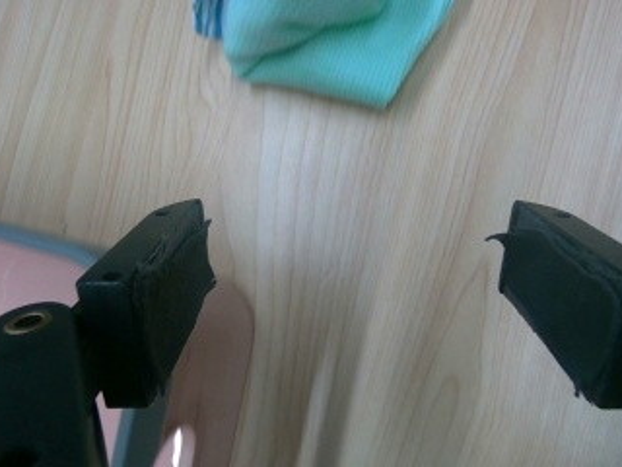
The camera sees point (539, 47) at a depth of 6.9 in.
Relative to the camera, the cloth at (331, 45) sits at a depth of 7.7 in.
Judging by eye, point (434, 76) is 7.5 in from the camera.
Along the camera's viewing axis, point (284, 205) is 8.2 in out.
In camera coordinates, point (350, 102) has a depth of 7.9 in.
The camera is separated from point (107, 109) by 9.9 in.
Point (243, 250) is at a depth of 8.4 in.
